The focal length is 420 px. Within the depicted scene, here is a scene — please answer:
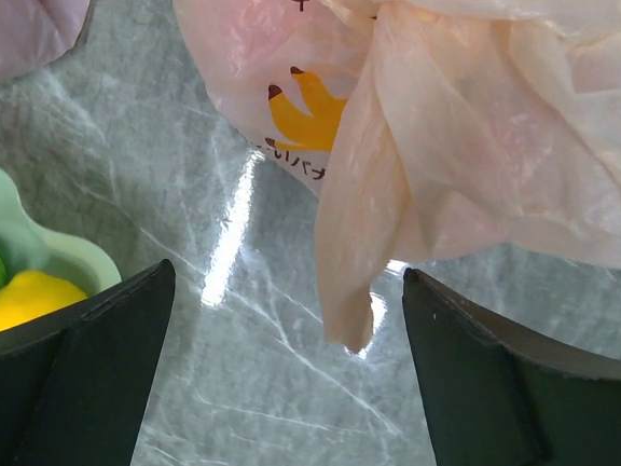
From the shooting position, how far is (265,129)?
7.62 inches

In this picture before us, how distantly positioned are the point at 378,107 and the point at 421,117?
0.038ft

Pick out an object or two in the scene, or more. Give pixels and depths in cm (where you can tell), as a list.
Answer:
- bag (360, 278): 13.1 cm
- pale green dish (37, 246)
- yellow fruit (22, 302): 23.3 cm

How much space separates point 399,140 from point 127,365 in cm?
9.5

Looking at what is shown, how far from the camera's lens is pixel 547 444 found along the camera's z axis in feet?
0.210

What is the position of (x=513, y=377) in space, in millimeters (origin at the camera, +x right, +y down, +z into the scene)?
(35, 25, 72)

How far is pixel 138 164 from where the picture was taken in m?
0.268

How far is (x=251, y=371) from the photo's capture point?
29.7cm

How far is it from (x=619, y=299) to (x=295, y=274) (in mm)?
218

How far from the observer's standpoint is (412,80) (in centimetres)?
11.0

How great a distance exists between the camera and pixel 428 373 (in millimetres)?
121

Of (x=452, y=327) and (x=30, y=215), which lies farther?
(x=30, y=215)

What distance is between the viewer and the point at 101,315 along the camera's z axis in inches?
3.84

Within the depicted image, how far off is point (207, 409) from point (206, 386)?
0.018 m

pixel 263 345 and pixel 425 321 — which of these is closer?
pixel 425 321

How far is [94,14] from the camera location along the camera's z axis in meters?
0.250

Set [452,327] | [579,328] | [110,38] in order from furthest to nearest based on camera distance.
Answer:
[579,328], [110,38], [452,327]

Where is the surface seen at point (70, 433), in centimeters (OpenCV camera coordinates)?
(-4.9, 4.1, 8.6)
